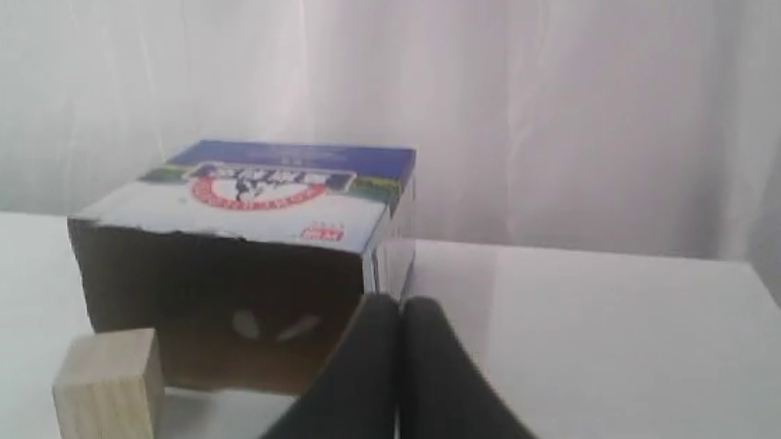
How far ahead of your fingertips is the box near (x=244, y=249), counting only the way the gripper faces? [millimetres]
362
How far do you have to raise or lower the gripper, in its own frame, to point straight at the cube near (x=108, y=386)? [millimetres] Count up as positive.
-238
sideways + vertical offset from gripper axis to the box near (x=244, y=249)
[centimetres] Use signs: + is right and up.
(-11.2, -16.8)
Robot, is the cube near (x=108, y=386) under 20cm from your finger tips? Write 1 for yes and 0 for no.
0
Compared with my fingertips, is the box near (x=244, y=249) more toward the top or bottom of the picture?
top
